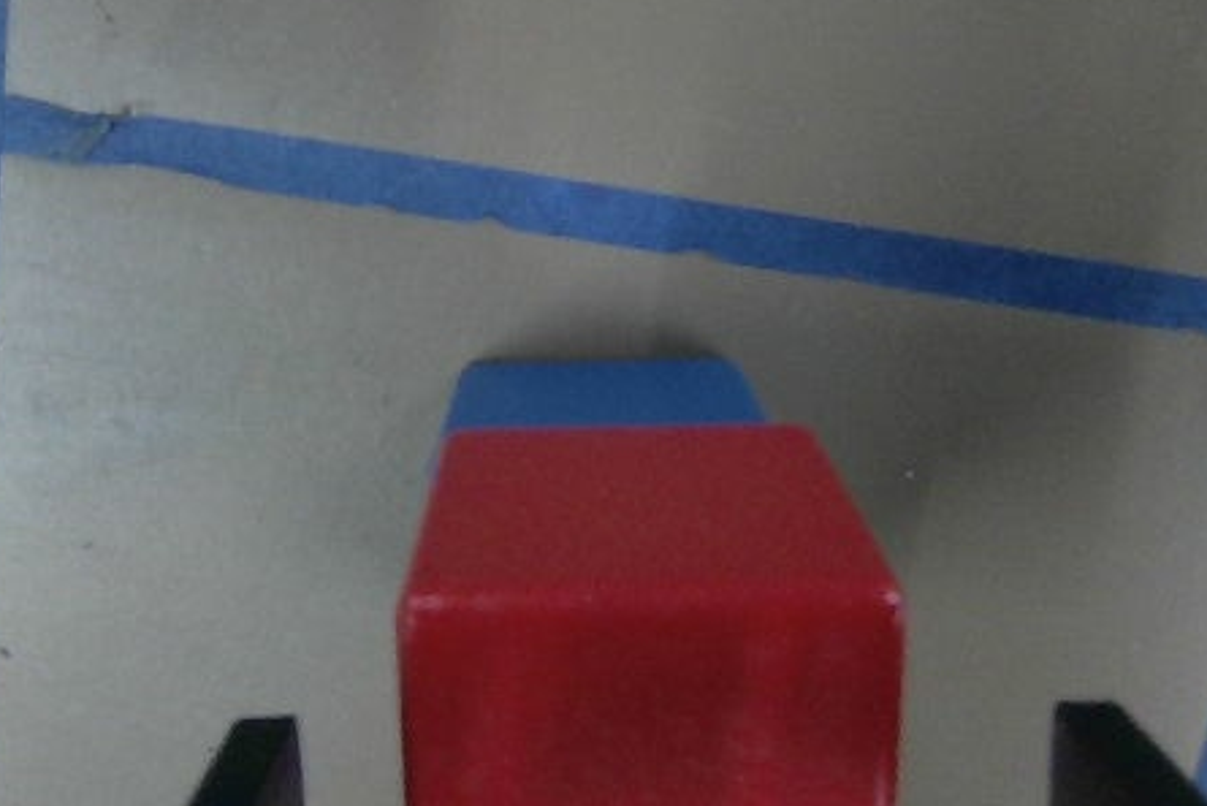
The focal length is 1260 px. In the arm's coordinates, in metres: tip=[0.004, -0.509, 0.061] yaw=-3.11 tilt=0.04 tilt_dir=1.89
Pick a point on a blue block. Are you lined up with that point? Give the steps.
Blue block: at (663, 392)
Where the gripper would land: (667, 739)
Error right in the image ≈ 0.003 m
Error up in the image ≈ 0.035 m
Image right, in the arm's axes = (cos(yaw), sin(yaw)) = (cos(-3.11), sin(-3.11)) = (-1.000, -0.032)
Image up, in the arm's axes = (-sin(yaw), cos(yaw)) = (0.032, -1.000)
Move = error right × image right + error up × image up = 0.003 × (-1.000, -0.032) + 0.035 × (0.032, -1.000) = (-0.002, -0.035) m
Goal = tip + move = (0.004, -0.509) + (-0.002, -0.035) = (0.002, -0.544) m
Length of the move = √((-0.002)² + (-0.035)²) = 0.035 m
Lined up (within 0.02 m)? 0.035 ≥ 0.02, so no
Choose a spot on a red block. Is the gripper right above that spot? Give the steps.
Red block: at (652, 617)
Where the gripper would land: (667, 739)
Error right in the image ≈ -0.004 m
Error up in the image ≈ 0.030 m
Image right, in the arm's axes = (cos(yaw), sin(yaw)) = (cos(-3.11), sin(-3.11)) = (-1.000, -0.032)
Image up, in the arm's axes = (-sin(yaw), cos(yaw)) = (0.032, -1.000)
Move = error right × image right + error up × image up = -0.004 × (-1.000, -0.032) + 0.030 × (0.032, -1.000) = (0.005, -0.030) m
Goal = tip + move = (0.004, -0.509) + (0.005, -0.030) = (0.009, -0.539) m
Length of the move = √(0.005² + (-0.030)²) = 0.030 m
Lined up (within 0.02 m)? 0.030 ≥ 0.02, so no
